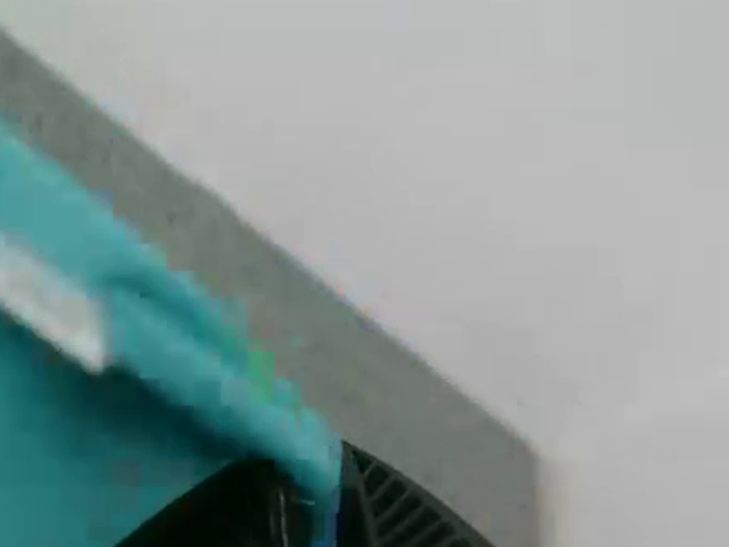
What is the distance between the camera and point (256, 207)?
Estimated at 24.1 in.
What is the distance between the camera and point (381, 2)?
Estimated at 19.9 in.
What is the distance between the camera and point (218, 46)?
Estimated at 20.9 in.
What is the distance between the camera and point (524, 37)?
Estimated at 19.9 in.
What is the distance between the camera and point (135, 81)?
Estimated at 21.7 in.
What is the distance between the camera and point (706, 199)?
Estimated at 22.2 in.
